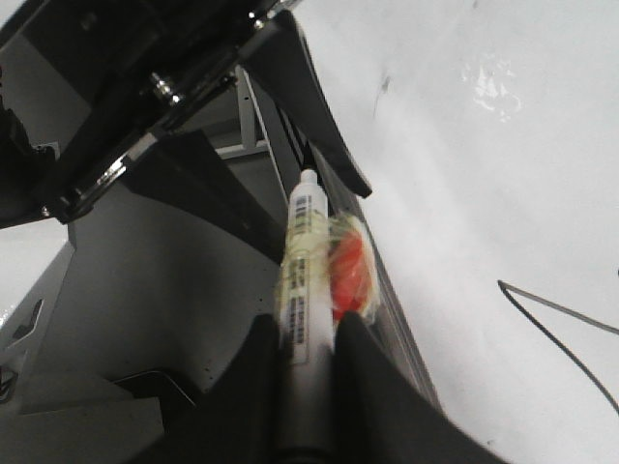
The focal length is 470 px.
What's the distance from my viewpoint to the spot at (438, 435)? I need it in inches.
2.6 in
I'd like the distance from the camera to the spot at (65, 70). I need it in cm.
16.7 cm
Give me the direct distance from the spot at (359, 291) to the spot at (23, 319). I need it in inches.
15.9 in
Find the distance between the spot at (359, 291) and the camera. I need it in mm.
141 mm
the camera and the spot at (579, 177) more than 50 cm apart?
no
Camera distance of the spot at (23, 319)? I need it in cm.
42.9 cm
